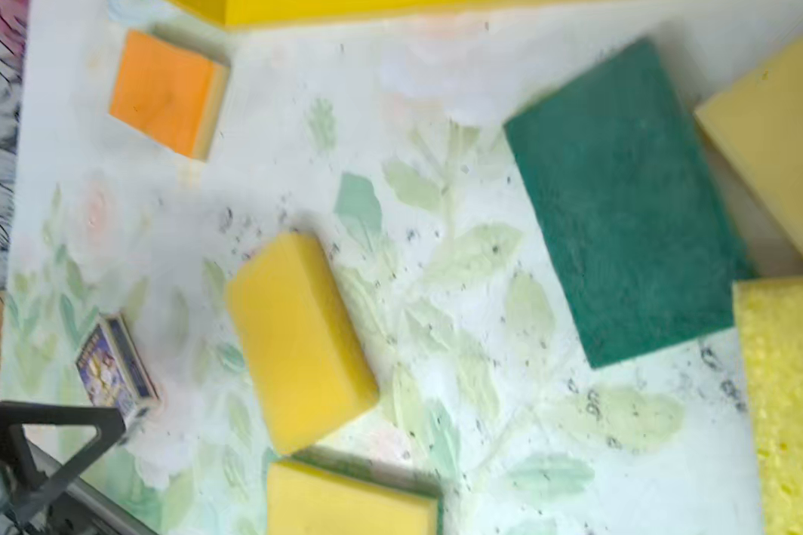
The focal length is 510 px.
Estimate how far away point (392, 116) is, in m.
0.297
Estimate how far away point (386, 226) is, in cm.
29.8
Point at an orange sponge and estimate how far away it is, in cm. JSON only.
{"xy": [169, 80], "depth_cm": 38.1}
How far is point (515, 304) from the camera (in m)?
0.255
